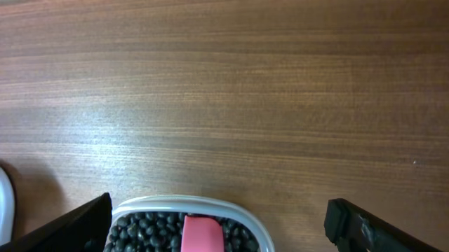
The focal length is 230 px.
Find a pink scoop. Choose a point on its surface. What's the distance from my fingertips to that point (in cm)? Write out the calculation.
Where the fingertips would meet: at (221, 208), depth ≈ 9.5 cm
Pink scoop: at (201, 230), depth ≈ 19.8 cm
Forward = object depth - fingertip depth = 19.8 - 9.5 = 10.3 cm
Right of the fingertips ≈ -1.8 cm
Down from the fingertips ≈ 5.7 cm
Total distance = √(forward² + right² + down²) = √(10.3² + (-1.8)² + 5.7²) = 11.9 cm
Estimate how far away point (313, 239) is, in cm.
23.4
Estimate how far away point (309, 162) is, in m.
0.248
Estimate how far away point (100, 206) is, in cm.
8.7
